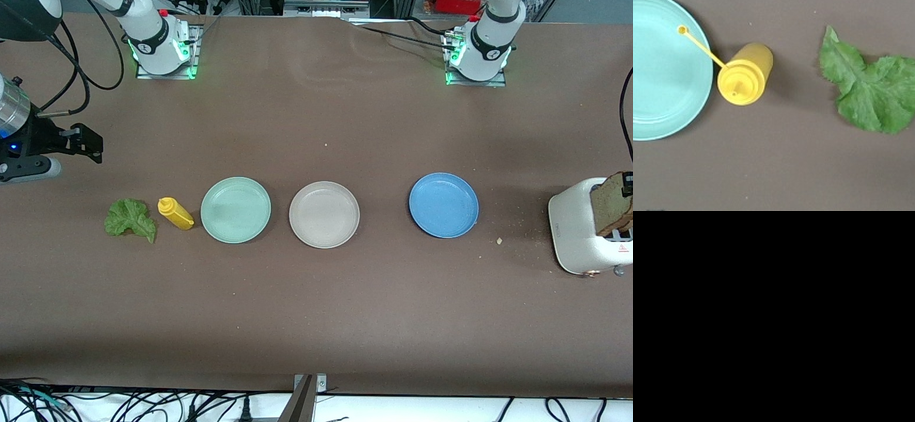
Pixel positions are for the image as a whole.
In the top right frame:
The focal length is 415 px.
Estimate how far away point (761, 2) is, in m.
0.542
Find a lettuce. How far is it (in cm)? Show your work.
Location: (874, 87)
Endpoints: (851, 124), (876, 59)
Apparent span = sqrt((876 - 851)^2 + (124 - 59)^2) = 70 px
Actual span ≈ 9.4 cm
Distance = focal length * actual span / apparent span = 415 * 9.4 / 70 = 55.7 cm
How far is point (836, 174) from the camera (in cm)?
59.0
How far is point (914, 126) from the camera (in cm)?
58.0
